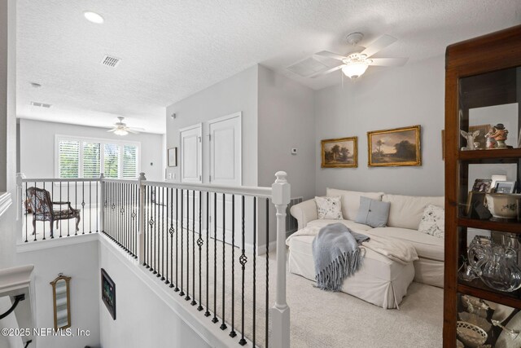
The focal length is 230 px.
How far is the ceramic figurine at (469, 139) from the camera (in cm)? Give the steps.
Opposite edges: (459, 132), (479, 132)
True span ≈ 10.1 cm
Apparent span = 479 - 459 = 20 px
Distance from the camera = focal length × true span / apparent span = 230 × 10.1 / 20 = 116.2 cm
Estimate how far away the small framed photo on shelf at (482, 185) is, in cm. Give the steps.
Opposite edges: (472, 186), (490, 185)
True span ≈ 9.1 cm
Apparent span = √((490 - 472)² + (186 - 185)²) = 18 px
Distance from the camera = focal length × true span / apparent span = 230 × 9.1 / 18 = 116.3 cm
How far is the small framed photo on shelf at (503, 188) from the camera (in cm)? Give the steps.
Opposite edges: (495, 187), (514, 187)
True span ≈ 9.2 cm
Apparent span = 514 - 495 = 19 px
Distance from the camera = focal length × true span / apparent span = 230 × 9.2 / 19 = 111.4 cm
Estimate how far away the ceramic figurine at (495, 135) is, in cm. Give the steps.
Opposite edges: (497, 123), (497, 148)
True span ≈ 11.7 cm
Apparent span = 148 - 123 = 25 px
Distance from the camera = focal length × true span / apparent span = 230 × 11.7 / 25 = 107.6 cm
